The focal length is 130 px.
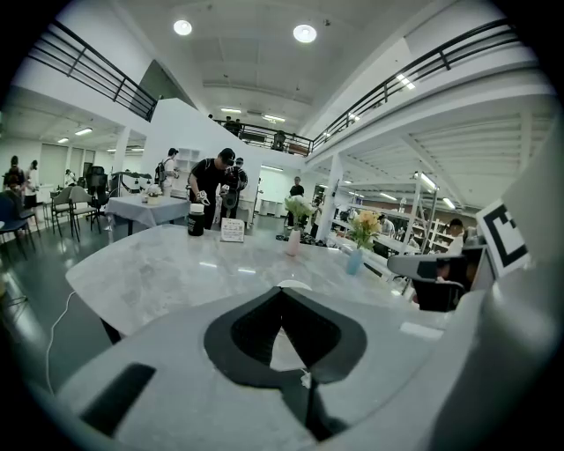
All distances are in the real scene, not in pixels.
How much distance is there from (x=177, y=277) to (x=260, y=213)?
510.5cm

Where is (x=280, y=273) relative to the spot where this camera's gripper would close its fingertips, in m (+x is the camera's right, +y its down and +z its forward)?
(-0.012, 0.137, 0.359)

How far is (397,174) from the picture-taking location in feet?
11.367

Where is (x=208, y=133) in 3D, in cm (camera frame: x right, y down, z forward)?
(-202.0, -243.3, 300.5)

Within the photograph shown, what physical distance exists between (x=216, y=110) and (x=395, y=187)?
285.92 inches

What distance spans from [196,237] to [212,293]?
404 millimetres

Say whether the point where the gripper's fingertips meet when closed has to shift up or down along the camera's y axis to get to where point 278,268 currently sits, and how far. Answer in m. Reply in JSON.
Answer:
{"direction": "down", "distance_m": 0.129}

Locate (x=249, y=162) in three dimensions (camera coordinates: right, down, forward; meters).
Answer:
(-0.905, -1.678, 3.544)

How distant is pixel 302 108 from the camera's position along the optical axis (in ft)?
14.844

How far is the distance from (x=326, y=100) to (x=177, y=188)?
5.514m

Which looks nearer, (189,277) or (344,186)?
(189,277)

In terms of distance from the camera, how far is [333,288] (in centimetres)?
42.4

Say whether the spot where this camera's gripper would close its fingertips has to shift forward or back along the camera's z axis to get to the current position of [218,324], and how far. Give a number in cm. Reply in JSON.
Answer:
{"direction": "back", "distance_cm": 5.7}

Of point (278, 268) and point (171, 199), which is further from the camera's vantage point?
point (171, 199)

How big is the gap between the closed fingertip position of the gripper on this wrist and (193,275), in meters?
0.372

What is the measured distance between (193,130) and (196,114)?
0.562m

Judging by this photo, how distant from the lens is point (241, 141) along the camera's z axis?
11.090 feet

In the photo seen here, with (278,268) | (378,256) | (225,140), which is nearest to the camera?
(278,268)

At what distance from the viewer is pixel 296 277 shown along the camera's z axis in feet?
1.504

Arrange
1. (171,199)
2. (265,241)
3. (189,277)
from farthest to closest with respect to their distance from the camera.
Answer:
(171,199) > (265,241) > (189,277)

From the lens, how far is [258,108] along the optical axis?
4872 mm

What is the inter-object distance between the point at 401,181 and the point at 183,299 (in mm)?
2270

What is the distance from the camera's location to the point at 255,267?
0.474 metres

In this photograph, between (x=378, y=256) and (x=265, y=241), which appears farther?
(x=378, y=256)

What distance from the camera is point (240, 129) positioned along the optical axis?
14.561 ft

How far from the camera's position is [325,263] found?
2.033ft

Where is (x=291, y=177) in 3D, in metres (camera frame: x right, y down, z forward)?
(0.395, -1.849, 5.410)
